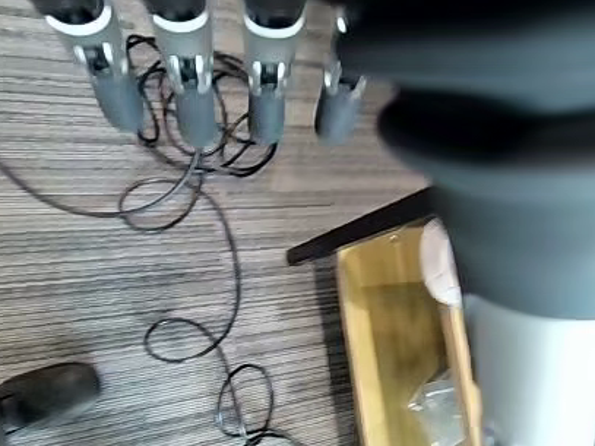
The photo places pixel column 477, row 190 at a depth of 8 cm.
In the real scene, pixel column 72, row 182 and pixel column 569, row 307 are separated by 59 cm, point to point.
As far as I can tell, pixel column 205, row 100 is 15 cm from the camera.
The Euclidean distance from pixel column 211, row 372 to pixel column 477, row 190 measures 57 cm.
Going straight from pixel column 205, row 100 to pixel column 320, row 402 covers 59 cm.
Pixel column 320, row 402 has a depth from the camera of 65 cm.
